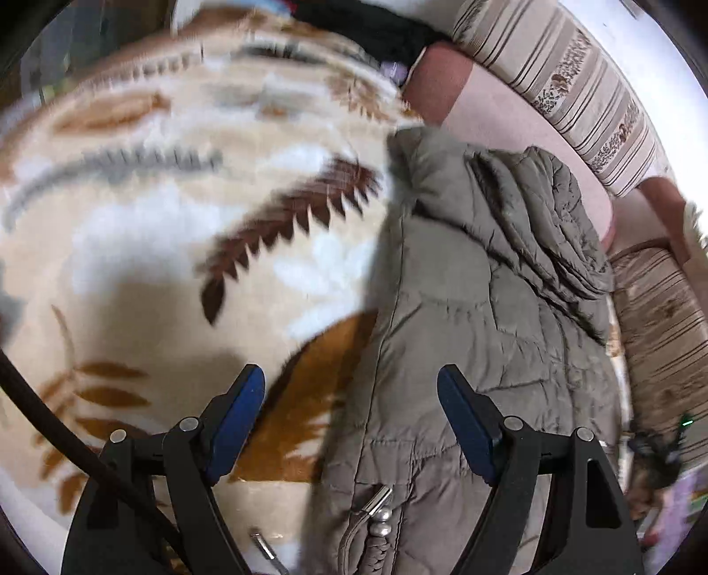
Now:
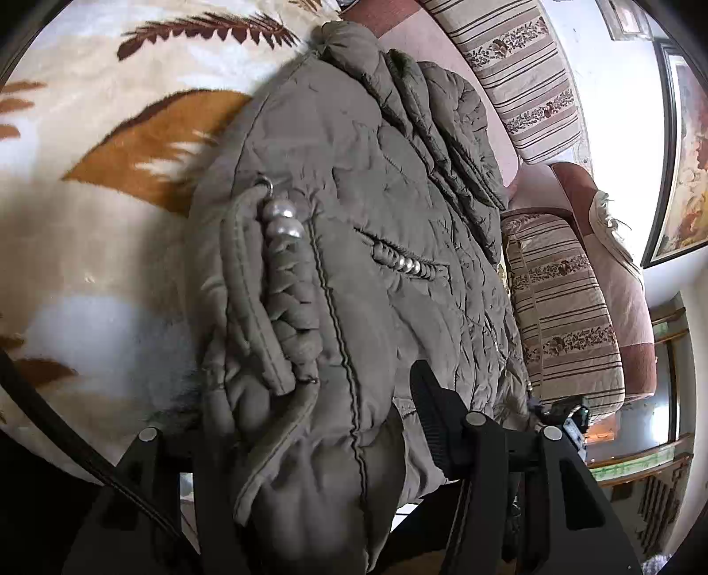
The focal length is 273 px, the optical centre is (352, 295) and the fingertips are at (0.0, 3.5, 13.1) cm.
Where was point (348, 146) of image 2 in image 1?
[467, 360]
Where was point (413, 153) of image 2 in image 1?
[523, 288]
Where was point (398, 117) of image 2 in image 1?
[504, 255]
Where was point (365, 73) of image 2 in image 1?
[465, 223]
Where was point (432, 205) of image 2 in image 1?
[545, 350]
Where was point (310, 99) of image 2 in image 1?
[425, 336]
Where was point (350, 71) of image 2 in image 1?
[449, 222]
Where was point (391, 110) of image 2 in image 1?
[497, 251]
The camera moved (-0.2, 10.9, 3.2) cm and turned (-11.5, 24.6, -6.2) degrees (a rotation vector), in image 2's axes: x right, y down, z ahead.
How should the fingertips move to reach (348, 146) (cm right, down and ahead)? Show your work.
Match in image 1: (467, 360)
Lens distortion: too large to triangulate
Estimated depth ~ 16.2 cm
Right of the camera ~ -0.3 cm
Down from the camera ~ -9.9 cm
From the fingertips = (right, down, depth) - fingertips = (-0.3, -9.9, 16.2) - (0.0, 3.5, 13.1) = (-0.3, -13.4, 3.1) cm
Is that point where the fingertips would close? no
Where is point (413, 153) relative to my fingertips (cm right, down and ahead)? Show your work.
Match in image 1: (523, 288)
Lens distortion: too large to triangulate
Estimated depth ~ 26.7 cm
Right of the camera ~ 6.8 cm
Down from the camera ~ -15.7 cm
From the fingertips = (right, down, depth) - fingertips = (6.8, -15.7, 26.7) - (0.0, 3.5, 13.1) = (6.8, -19.2, 13.6) cm
Is that point where the fingertips would close? no
